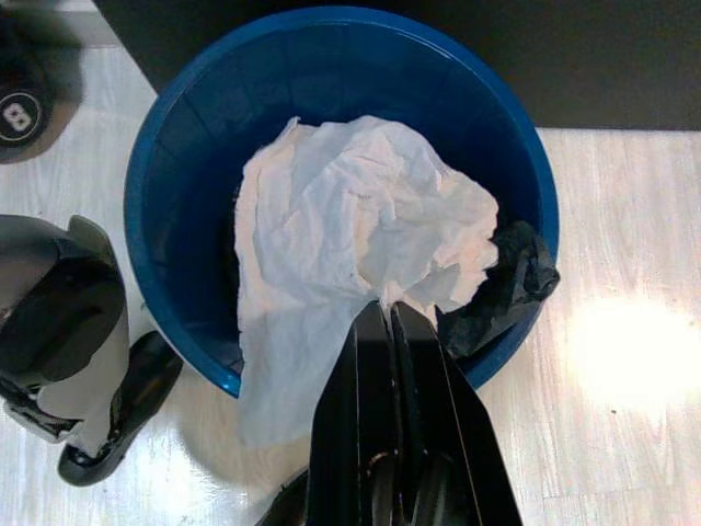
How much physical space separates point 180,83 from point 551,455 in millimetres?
565

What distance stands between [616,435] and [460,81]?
1.595ft

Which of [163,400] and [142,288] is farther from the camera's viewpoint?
[163,400]

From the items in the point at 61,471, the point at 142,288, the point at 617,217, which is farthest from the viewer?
the point at 617,217

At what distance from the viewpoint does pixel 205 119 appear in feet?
1.094

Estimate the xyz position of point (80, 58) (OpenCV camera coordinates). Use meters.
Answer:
(-0.354, -0.262, 0.592)

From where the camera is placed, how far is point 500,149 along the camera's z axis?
33.5 cm

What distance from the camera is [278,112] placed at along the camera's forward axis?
389 mm

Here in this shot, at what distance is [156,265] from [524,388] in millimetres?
462

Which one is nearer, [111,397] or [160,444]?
[111,397]

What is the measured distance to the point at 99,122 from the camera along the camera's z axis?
585mm

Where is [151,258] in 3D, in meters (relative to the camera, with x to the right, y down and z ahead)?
(-0.127, 0.001, 0.288)

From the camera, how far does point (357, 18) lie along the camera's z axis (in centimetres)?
30.9

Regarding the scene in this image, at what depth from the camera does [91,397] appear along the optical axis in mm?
332

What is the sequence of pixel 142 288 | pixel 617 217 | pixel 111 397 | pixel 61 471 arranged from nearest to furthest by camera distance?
pixel 142 288
pixel 111 397
pixel 61 471
pixel 617 217

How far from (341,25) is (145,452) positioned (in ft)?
1.701

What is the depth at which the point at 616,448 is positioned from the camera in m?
0.550

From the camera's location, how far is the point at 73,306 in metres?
0.265

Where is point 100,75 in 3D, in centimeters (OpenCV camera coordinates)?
(-32.8, -24.0, 59.2)

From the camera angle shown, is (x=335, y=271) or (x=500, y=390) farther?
(x=500, y=390)

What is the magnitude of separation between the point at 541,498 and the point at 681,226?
1.317 ft

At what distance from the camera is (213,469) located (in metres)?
0.542

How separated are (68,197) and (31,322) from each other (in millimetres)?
384
